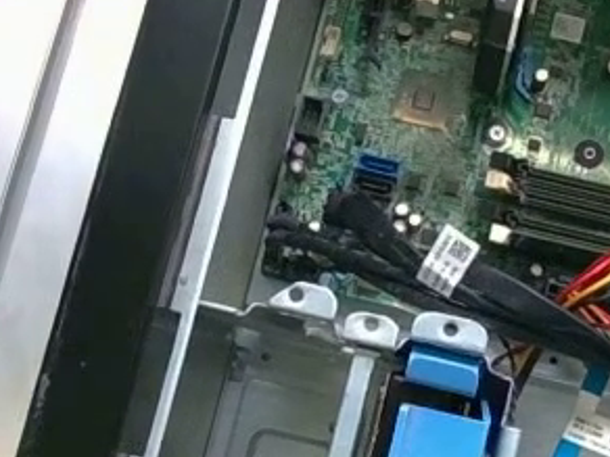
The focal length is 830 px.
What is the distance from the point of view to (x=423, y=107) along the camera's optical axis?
341 millimetres

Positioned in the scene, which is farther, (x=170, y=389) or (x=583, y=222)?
(x=583, y=222)

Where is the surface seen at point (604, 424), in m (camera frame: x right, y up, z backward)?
(0.103, -0.067, -0.271)

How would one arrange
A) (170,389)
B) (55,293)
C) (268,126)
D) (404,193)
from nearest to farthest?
1. (170,389)
2. (268,126)
3. (404,193)
4. (55,293)

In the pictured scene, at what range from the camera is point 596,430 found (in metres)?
0.272

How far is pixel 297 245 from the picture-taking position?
0.297 meters

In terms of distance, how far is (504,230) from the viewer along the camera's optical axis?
306 millimetres

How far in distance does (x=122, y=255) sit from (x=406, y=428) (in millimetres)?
72

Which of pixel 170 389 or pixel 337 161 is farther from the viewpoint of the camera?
pixel 337 161

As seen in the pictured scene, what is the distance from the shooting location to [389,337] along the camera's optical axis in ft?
0.612

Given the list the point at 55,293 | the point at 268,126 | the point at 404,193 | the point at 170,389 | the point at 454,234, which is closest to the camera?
the point at 170,389

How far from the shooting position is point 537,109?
0.335 m

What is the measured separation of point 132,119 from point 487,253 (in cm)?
17.9

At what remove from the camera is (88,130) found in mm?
379

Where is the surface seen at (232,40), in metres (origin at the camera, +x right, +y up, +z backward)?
(-0.016, 0.042, -0.193)

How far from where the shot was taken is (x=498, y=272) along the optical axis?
9.95 inches

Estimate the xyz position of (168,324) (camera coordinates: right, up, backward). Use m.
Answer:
(-0.029, -0.021, -0.183)

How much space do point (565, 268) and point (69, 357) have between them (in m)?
0.202

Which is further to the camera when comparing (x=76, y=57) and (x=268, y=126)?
(x=76, y=57)

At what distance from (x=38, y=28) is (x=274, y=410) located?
0.198m

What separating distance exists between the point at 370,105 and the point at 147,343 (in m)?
0.189

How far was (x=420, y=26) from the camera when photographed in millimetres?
348

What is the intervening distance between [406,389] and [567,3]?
0.221 meters
